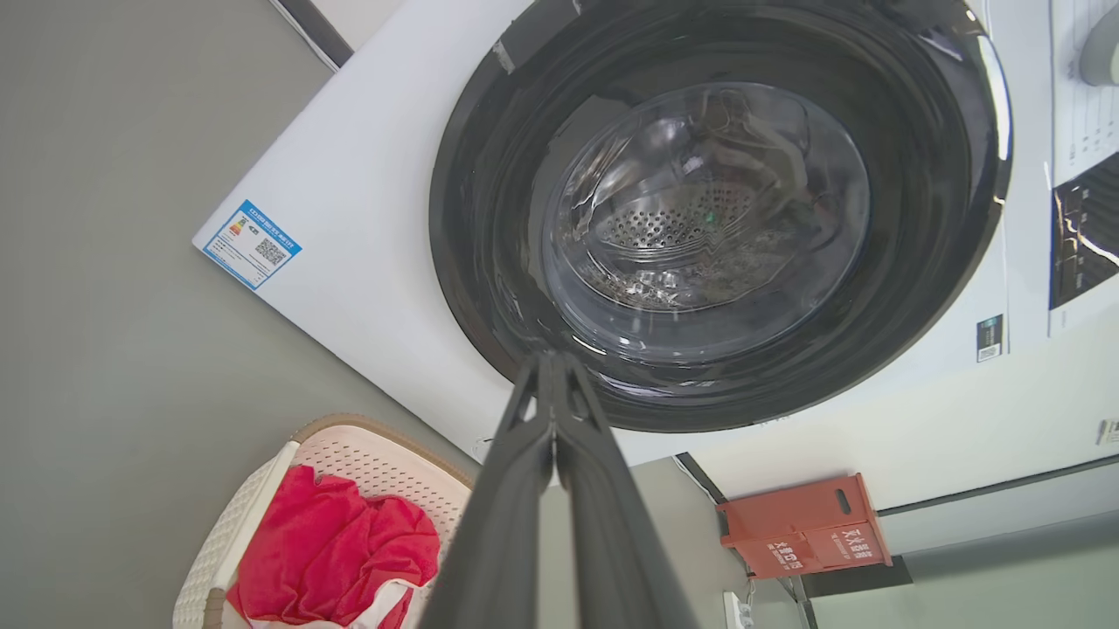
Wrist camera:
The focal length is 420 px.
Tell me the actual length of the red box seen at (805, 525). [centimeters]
Somewhere around 43.9 cm.
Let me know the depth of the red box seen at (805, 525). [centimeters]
121.9 cm or so.
